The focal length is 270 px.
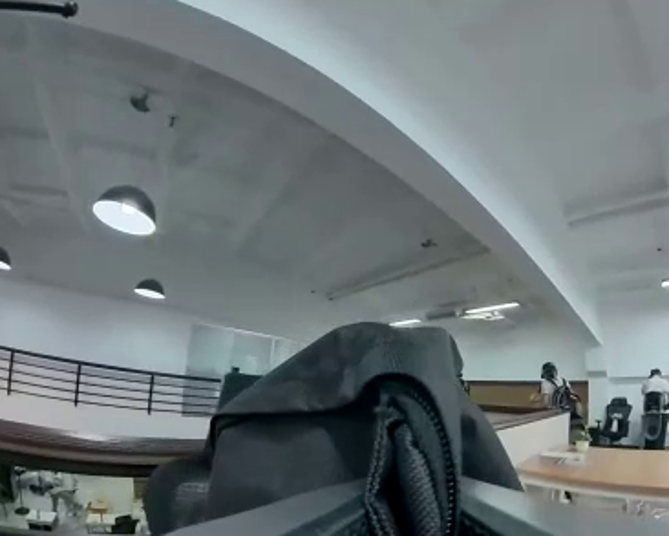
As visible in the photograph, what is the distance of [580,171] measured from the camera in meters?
2.262

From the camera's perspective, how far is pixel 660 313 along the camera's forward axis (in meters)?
2.784

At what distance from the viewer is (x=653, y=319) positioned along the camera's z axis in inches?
112.65

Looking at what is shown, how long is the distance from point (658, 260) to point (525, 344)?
3032 millimetres

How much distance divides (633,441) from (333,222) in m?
6.202

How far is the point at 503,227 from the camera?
152.0 cm

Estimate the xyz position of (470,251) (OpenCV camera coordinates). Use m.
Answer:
(2.095, -0.335, 4.048)

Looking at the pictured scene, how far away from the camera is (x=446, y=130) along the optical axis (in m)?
1.369

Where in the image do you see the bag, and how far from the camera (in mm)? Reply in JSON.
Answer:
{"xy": [317, 408], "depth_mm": 116}

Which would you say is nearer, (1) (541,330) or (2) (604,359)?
(2) (604,359)

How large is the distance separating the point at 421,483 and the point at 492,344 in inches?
249.08

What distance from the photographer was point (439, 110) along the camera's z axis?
1.388 meters

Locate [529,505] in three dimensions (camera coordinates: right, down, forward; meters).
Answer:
(0.055, 0.069, 0.048)

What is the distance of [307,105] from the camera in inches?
42.26

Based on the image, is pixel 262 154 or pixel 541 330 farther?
pixel 541 330

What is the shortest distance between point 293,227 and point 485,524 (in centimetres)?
440.4

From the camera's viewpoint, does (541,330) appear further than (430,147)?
Yes

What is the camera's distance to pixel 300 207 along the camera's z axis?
393.1cm
